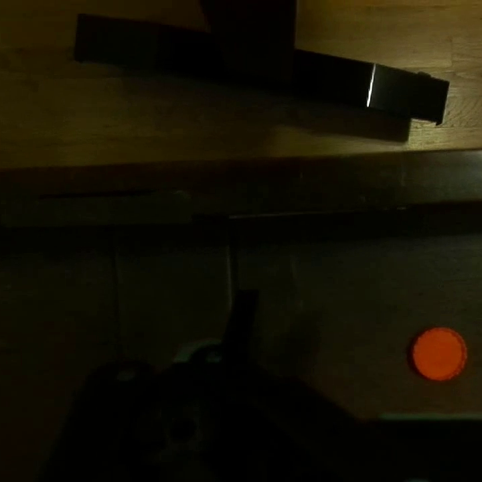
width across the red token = 3.6 cm
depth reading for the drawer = 19.9 cm
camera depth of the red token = 29.7 cm
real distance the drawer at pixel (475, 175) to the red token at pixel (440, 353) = 13.6 cm
